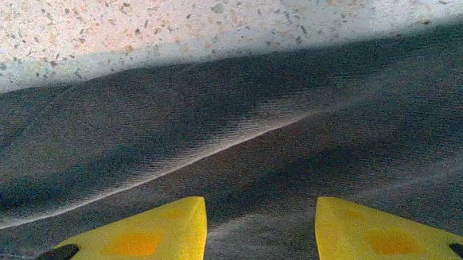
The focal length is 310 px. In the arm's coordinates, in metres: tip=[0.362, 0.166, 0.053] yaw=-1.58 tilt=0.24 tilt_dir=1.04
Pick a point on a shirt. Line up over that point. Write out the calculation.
Shirt: at (317, 125)
Spot straight below the gripper: (276, 157)
Offset right in the picture: about 0.016 m
Offset up in the picture: about 0.014 m
Picture right, in the arm's axes = (cos(yaw), sin(yaw)) = (cos(-1.58), sin(-1.58)) = (-0.009, -1.000)
Picture up, in the arm's axes = (-sin(yaw), cos(yaw)) = (1.000, -0.009)
Move = offset right * picture right + offset up * picture up = 0.016 * (-0.009, -1.000) + 0.014 * (1.000, -0.009) = (0.014, -0.016) m
Goal = tip + move = (0.362, 0.166) + (0.014, -0.016) = (0.376, 0.150) m
Distance to move = sqrt(0.014^2 + (-0.016)^2) = 0.021 m
Lined up already (within 0.02 m)? 0.021 >= 0.02, so no
